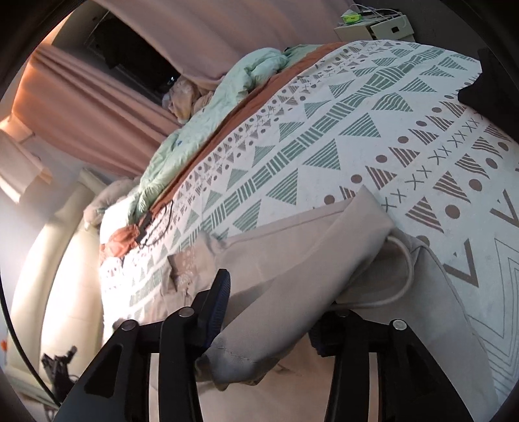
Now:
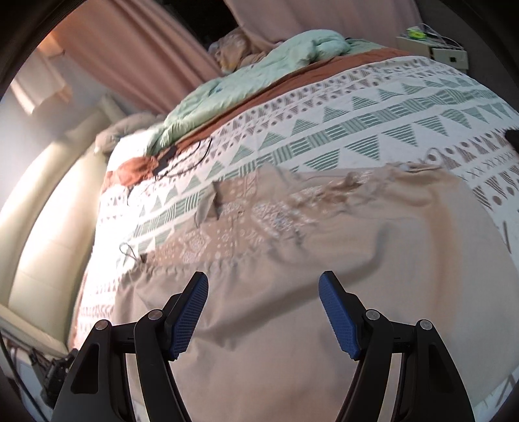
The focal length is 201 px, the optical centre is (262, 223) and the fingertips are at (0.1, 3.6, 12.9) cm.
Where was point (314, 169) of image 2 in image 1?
[239, 230]
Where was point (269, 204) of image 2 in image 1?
[206, 275]
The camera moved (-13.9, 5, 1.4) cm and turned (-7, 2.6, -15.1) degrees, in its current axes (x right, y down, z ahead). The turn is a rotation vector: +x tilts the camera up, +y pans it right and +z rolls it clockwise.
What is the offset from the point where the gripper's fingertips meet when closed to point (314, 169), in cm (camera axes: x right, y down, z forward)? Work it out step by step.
In image 1: (239, 230)
Lens distortion: small
Without the rotation = (239, 230) rotated by (7, -2.6, 15.1) degrees = (232, 198)
Parallax in x = 232 - 314 = -82 px
Pixels from centre = 232 - 262 = -30 px
Depth = (focal length * move right - pixels from centre * move ahead) / parallax = (201 * (-13.9) - (-30) * 1.4) / (-82) = (-2793.9 - (-42)) / (-82) = -2751.9 / (-82) = 33.6 cm
Right of the camera ≈ 9.2 cm
Down from the camera ≈ -9.4 cm
From the fingertips = (right, down, depth) - fingertips = (9.2, -9.4, 33.6) - (0.1, 3.6, 12.9) = (9.1, -13.0, 20.7) cm
Between the fingers? no
